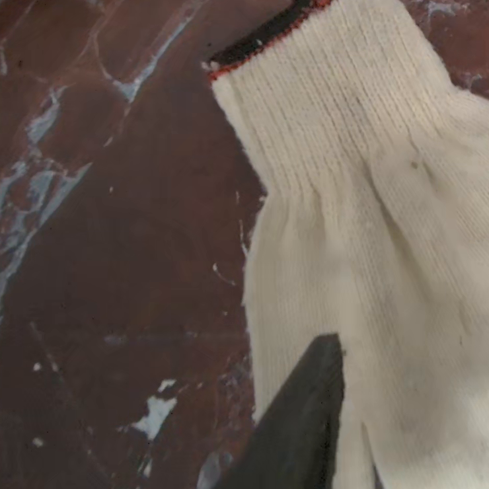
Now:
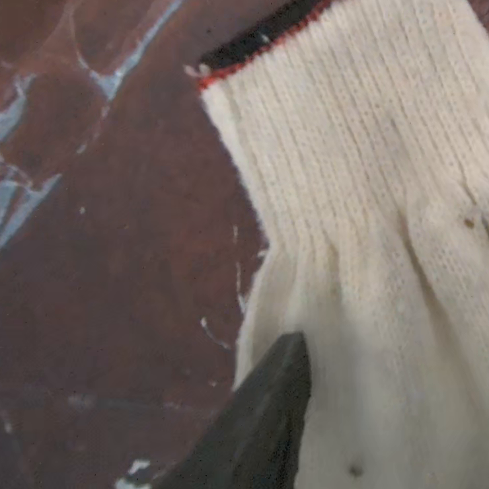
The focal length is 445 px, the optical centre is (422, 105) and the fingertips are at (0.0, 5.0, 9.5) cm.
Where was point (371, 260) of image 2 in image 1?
[346, 196]
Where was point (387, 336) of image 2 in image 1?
[359, 246]
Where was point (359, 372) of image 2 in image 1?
[341, 275]
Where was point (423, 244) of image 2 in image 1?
[382, 182]
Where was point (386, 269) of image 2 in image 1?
[357, 200]
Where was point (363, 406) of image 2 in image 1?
[344, 300]
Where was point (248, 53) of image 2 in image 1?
[246, 53]
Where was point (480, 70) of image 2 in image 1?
[418, 58]
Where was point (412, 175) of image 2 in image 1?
[372, 135]
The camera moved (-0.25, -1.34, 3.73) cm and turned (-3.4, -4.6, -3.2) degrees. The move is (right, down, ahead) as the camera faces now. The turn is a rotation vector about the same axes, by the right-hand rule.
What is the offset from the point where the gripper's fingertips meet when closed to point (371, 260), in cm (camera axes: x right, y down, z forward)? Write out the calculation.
Match in image 1: (346, 196)
Lens distortion: small
Without the rotation = (346, 196) rotated by (3.4, 4.6, 3.2) degrees = (379, 165)
Parallax in y = 165 − 260 = -95 px
Pixels from centre = 165 − 105 = 60 px
Depth = (focal length × move down − pixels from centre × move ahead) ÷ parallax = (445 × (-1.34) − 60 × 3.73) ÷ (-95) = (-596.3 − 223.8) ÷ (-95) = -820.1 ÷ (-95) = 8.6 cm
Right of the camera ≈ -1.0 cm
Down from the camera ≈ 2.8 cm
From the fingertips = (right, down, depth) − fingertips = (-1.0, 2.8, 8.6) − (0.0, 5.0, 9.5) = (-1.0, -2.2, -0.9) cm
Between the fingers? no
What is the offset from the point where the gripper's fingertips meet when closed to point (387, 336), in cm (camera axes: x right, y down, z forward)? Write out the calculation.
Match in image 1: (359, 246)
Lens distortion: small
Without the rotation = (359, 246) rotated by (3.4, 4.6, 3.2) degrees = (389, 214)
Parallax in y = 214 − 336 = -122 px
Pixels from centre = 214 − 105 = 109 px
Depth = (focal length × move down − pixels from centre × move ahead) ÷ parallax = (445 × (-1.34) − 109 × 3.73) ÷ (-122) = (-596.3 − 406.57) ÷ (-122) = -1002.87 ÷ (-122) = 8.2 cm
Right of the camera ≈ -0.6 cm
Down from the camera ≈ 4.0 cm
From the fingertips = (right, down, depth) − fingertips = (-0.6, 4.0, 8.2) − (0.0, 5.0, 9.5) = (-0.6, -1.0, -1.3) cm
Between the fingers? maybe
